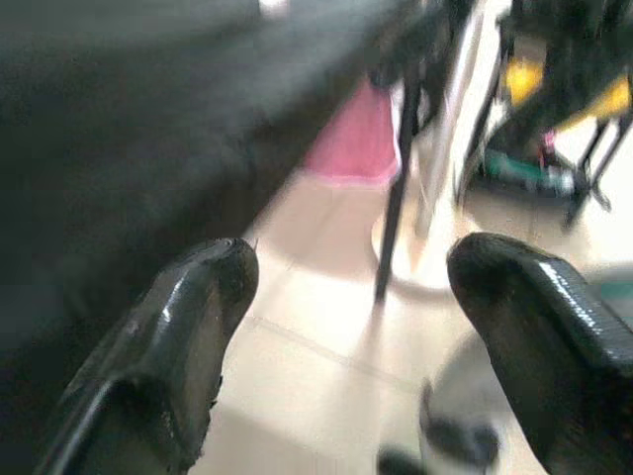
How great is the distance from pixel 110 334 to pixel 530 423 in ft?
0.24

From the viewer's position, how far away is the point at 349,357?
3.051ft

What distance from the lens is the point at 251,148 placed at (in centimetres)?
21.9

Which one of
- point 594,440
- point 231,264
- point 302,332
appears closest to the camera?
point 594,440

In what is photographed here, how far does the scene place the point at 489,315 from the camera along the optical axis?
0.09 metres

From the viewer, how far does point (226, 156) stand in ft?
0.68

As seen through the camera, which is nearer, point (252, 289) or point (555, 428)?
point (555, 428)

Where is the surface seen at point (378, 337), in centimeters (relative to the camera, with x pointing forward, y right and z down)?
(96.3, 13.7, 24.3)

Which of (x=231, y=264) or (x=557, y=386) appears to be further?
(x=231, y=264)

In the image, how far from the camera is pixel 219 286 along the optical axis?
8.1 cm

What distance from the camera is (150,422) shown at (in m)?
0.06

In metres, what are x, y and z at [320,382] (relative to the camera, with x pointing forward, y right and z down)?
(0.892, 0.000, 0.324)

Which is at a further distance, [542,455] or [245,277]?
[245,277]

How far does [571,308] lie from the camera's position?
6.4cm

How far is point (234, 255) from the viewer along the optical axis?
91 millimetres

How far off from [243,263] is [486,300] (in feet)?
0.18

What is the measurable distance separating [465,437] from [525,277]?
46.0 cm

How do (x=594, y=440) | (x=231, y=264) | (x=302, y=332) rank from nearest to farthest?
(x=594, y=440)
(x=231, y=264)
(x=302, y=332)

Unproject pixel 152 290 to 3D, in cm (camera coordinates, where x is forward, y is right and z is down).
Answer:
(7.1, -3.0, 1.0)

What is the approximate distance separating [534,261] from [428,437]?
0.48 m

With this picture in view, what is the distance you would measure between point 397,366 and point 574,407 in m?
0.90

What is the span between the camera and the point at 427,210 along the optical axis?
1015mm

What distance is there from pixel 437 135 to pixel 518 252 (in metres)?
0.87
